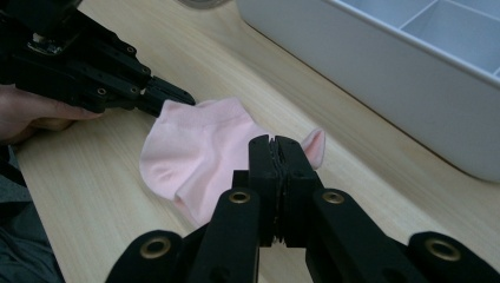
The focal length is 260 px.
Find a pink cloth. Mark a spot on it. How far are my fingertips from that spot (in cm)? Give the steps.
Where the fingertips would meet: pixel (269, 156), depth ~ 11.2 cm
Pink cloth: pixel (195, 150), depth ~ 19.2 cm
Forward = object depth - fingertip depth = 19.2 - 11.2 = 8.0 cm
Right of the fingertips ~ -4.9 cm
Down from the fingertips ~ 0.0 cm
Total distance = sqrt(forward**2 + right**2 + down**2) = sqrt(8.0**2 + (-4.9)**2 + 0.0**2) = 9.4 cm
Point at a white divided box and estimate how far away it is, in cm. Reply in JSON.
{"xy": [407, 52], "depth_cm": 14.5}
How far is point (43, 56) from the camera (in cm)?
16.1
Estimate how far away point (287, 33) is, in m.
0.232
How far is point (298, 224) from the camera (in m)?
0.075
